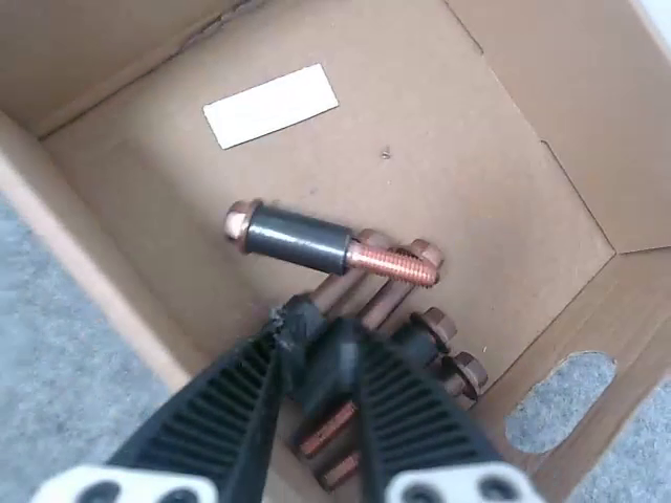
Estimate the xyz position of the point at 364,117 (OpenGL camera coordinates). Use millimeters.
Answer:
(14, 52, -195)

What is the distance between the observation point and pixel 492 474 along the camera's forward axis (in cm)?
7.5

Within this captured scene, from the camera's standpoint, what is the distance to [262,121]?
18.2cm

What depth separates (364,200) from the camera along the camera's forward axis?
19.4 centimetres

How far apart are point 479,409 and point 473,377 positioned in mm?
23

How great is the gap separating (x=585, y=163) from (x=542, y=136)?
0.89 inches

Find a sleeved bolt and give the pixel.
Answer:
(327, 378)

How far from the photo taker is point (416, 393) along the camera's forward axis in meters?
0.099

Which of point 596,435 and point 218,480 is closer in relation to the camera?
point 218,480

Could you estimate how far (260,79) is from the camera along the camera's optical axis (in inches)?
7.19

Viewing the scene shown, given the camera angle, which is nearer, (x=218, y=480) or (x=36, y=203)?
(x=218, y=480)

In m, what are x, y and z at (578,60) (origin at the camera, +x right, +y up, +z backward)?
(0.098, 0.074, -0.190)

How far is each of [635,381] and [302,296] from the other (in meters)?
0.120

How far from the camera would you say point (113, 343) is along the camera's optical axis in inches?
6.40

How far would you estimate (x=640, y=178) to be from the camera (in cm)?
20.2

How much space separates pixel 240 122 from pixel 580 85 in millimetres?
138

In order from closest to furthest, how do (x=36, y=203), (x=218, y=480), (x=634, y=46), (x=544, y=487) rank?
(x=218, y=480)
(x=36, y=203)
(x=544, y=487)
(x=634, y=46)

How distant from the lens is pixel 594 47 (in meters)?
0.182
